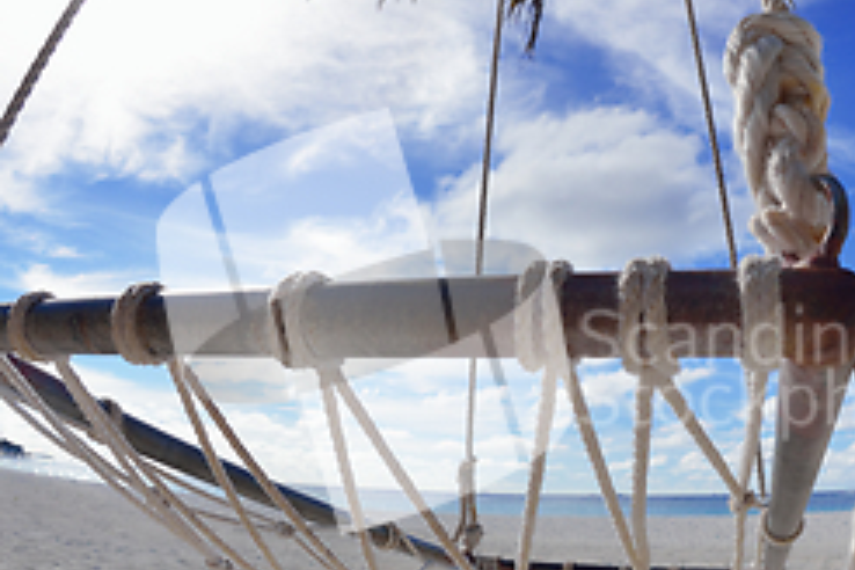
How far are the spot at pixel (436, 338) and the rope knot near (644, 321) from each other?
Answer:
around 105 mm
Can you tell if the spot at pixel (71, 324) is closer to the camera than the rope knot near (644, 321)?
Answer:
no
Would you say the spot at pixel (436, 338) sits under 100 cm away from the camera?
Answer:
yes
